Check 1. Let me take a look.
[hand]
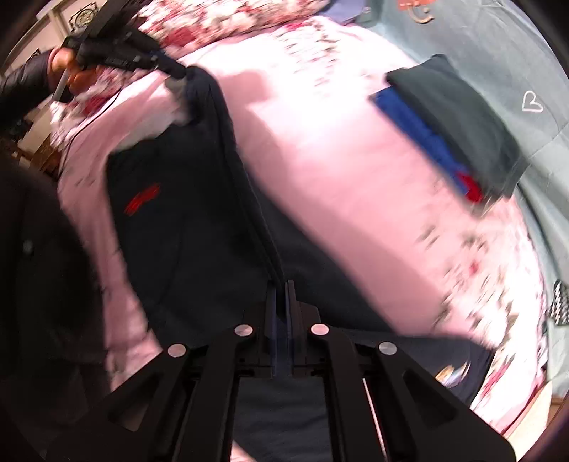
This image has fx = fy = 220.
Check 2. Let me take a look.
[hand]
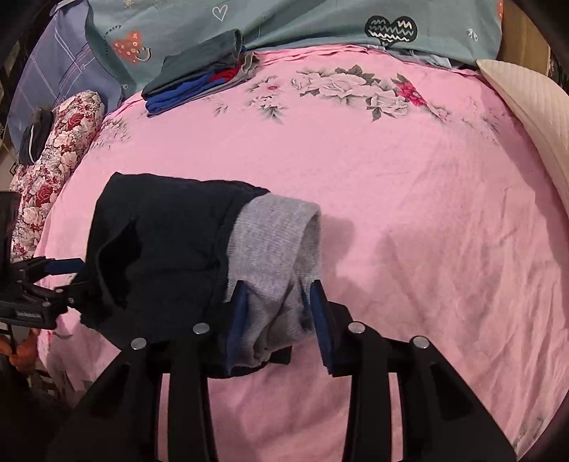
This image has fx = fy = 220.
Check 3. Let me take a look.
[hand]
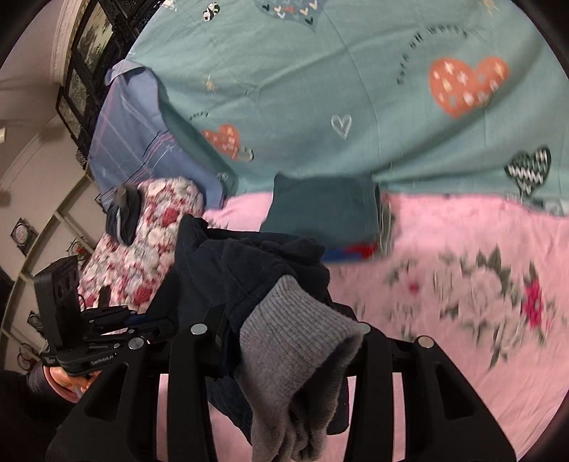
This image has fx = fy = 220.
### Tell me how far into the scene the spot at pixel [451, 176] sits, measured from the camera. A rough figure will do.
0.31 meters.

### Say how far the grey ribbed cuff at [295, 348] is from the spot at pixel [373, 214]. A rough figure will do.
0.28 meters.

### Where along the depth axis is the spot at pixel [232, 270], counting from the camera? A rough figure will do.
0.11 meters.

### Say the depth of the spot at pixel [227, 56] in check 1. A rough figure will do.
0.36 meters.

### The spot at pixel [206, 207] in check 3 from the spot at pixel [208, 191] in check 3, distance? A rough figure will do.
0.06 meters.

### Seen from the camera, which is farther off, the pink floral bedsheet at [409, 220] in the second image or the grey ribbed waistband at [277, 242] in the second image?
The pink floral bedsheet.

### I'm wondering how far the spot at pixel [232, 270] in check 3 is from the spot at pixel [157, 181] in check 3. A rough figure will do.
0.74 meters.

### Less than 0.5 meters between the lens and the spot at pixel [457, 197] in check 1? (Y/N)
Y.

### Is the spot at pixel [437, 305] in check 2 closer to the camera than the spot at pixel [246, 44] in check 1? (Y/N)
Y.

